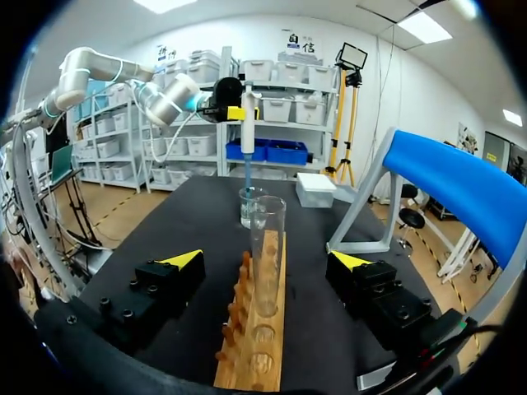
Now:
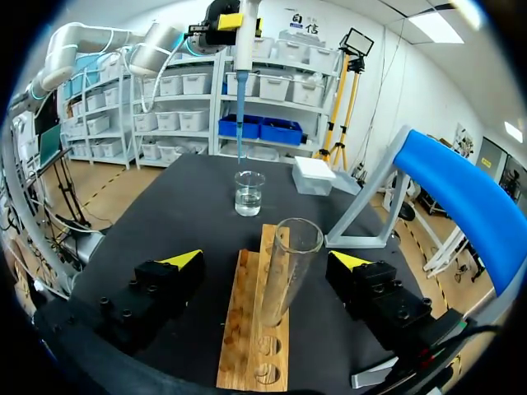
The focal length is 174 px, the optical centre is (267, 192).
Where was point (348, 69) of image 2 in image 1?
[347, 84]
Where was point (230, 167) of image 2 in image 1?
[236, 186]
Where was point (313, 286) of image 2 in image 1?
[315, 289]
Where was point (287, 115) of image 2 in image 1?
[292, 136]
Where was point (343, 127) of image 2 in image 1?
[347, 143]
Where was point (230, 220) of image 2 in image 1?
[235, 232]
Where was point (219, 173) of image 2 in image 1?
[226, 192]
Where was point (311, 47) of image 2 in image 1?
[309, 66]
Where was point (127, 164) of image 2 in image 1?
[137, 187]
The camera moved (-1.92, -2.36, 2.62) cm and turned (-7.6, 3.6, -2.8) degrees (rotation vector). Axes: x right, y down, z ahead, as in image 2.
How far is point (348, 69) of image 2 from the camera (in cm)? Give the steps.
Same point in image 1: (347, 84)
Lens distortion: too large to triangulate
Depth: about 143.9 cm
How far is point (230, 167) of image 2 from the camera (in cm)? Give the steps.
Same point in image 1: (236, 186)
Lens distortion: small
Corrected for the turn = (236, 186) rotated by (7.6, -3.6, 2.8) degrees = (225, 161)
Disparity in y = 161 - 167 = -6 px, too small to triangulate
Depth: about 58.0 cm
